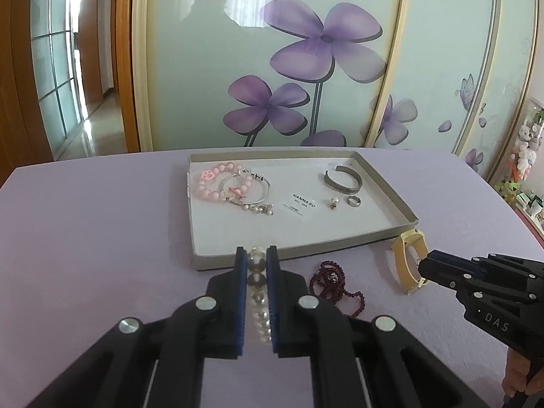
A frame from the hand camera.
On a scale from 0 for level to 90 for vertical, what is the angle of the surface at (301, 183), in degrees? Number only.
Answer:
2
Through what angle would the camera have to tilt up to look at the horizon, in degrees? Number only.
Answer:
40
